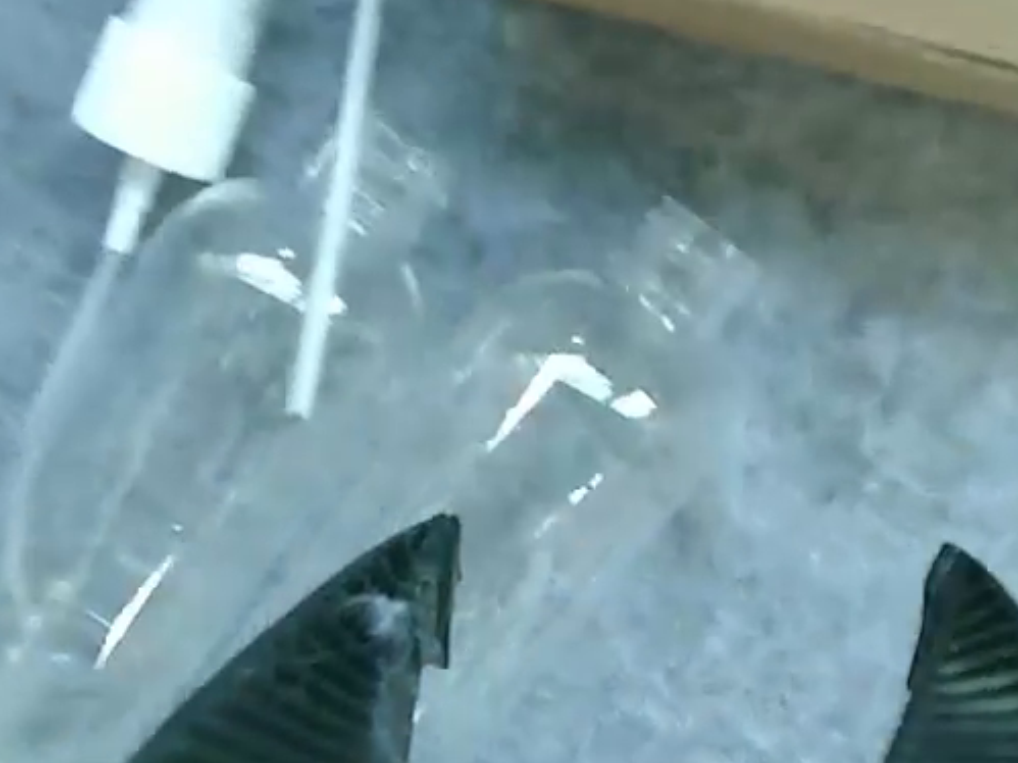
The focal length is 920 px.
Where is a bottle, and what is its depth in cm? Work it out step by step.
Pixel: (133, 527)
Opposite edges: (64, 365), (288, 522)
Size in pixels = √((288 - 64)² + (522 - 365)²) = 274 px
Real size ≈ 4.8 cm
Distance = focal length · real size / size in pixels = 920 · 4.8 / 274 = 16.1 cm
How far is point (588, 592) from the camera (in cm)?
16.3
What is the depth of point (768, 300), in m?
0.15
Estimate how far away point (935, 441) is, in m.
0.15
